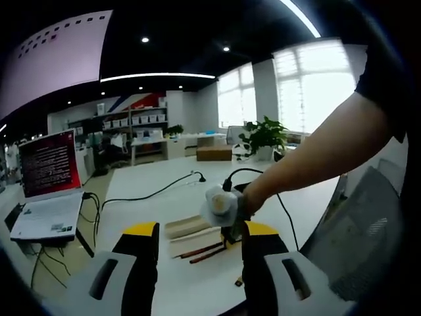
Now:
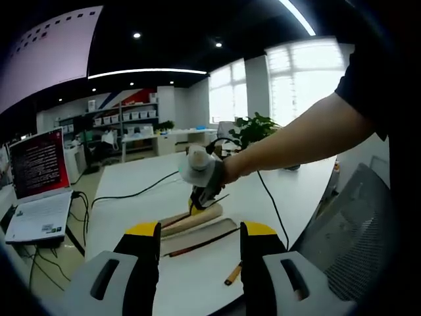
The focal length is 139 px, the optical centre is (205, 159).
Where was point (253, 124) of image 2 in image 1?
[263, 129]
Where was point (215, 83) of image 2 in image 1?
[223, 87]
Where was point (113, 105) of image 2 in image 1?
[122, 109]
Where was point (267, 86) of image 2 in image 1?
[275, 90]
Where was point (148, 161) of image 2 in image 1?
[158, 165]
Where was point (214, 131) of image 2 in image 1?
[224, 136]
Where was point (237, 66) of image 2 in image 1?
[245, 70]
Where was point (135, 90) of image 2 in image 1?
[144, 94]
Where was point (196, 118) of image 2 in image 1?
[205, 122]
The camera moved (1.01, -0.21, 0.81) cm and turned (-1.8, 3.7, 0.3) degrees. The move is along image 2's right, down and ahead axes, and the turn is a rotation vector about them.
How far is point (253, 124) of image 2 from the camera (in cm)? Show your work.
In image 1: (263, 129)
Lens distortion: too large to triangulate
Depth by eye: about 108.4 cm
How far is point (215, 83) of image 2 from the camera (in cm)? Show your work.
In image 1: (223, 87)
Lens distortion: too large to triangulate
Depth by eye: about 396.3 cm
